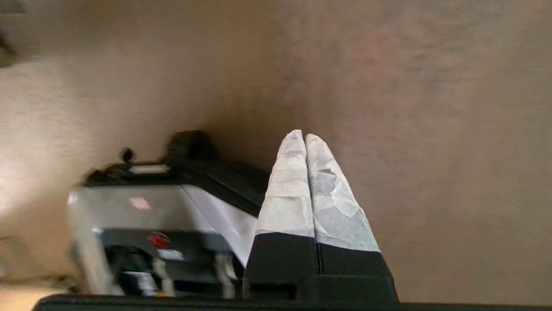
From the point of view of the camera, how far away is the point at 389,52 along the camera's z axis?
528 millimetres

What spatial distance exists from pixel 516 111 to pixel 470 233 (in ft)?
1.066

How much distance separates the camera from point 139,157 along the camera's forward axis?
73.1cm

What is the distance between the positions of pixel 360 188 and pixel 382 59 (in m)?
0.304

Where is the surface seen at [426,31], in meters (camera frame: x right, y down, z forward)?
(0.276, -0.228, 0.504)

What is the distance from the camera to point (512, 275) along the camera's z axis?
0.743 meters

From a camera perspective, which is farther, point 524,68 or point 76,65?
point 76,65

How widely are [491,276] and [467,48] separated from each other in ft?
2.090

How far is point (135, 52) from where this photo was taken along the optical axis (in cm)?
60.5

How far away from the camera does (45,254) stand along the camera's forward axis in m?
1.005

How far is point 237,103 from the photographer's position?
0.623 m

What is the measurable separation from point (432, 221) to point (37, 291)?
4.562 ft

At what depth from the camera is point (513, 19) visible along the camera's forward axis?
18.82 inches

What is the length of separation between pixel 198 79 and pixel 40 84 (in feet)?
1.359

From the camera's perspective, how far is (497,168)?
24.12 inches

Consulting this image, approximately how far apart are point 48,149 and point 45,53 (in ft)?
0.912

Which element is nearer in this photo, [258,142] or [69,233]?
[258,142]

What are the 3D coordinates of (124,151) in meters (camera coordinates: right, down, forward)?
(-0.390, -0.010, 0.708)

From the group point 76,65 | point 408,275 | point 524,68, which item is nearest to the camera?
point 524,68

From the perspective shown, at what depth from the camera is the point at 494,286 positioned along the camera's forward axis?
0.771m

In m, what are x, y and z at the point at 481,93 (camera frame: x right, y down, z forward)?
(0.406, -0.122, 0.542)

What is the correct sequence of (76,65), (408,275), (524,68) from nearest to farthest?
1. (524,68)
2. (76,65)
3. (408,275)

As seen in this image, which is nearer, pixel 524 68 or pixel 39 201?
pixel 524 68
